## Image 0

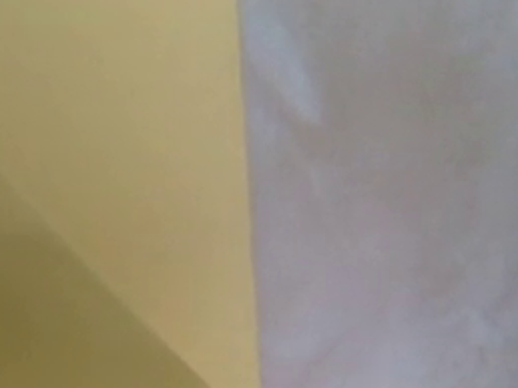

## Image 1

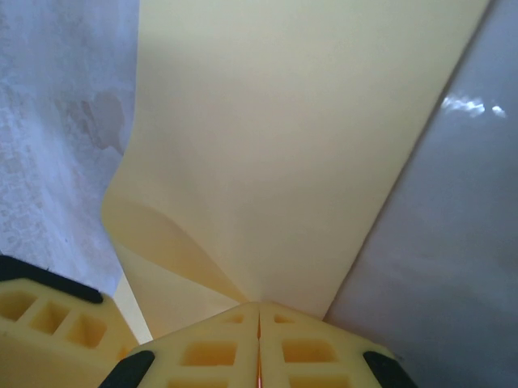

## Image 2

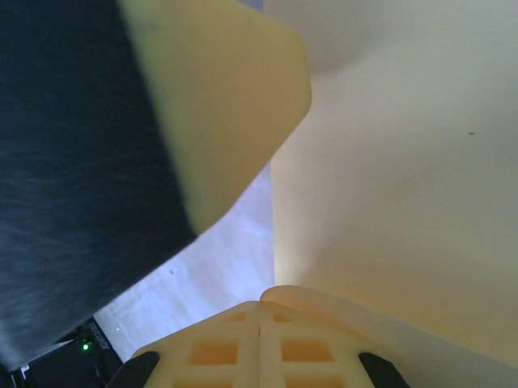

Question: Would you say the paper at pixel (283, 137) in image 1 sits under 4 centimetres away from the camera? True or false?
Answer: false

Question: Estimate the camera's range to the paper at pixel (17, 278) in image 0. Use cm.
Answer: 7.6

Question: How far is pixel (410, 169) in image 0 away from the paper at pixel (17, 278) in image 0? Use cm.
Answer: 6.7

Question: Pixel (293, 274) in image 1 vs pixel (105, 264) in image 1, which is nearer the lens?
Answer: pixel (293, 274) in image 1

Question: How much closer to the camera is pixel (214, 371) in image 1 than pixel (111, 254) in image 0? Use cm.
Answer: 2.6

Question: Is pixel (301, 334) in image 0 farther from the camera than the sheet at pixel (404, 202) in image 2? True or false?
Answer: true

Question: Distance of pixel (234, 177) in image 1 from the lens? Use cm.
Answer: 8.9

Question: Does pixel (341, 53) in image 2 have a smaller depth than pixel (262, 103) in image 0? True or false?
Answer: true

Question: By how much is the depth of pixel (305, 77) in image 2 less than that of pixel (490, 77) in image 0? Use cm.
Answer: 6.8

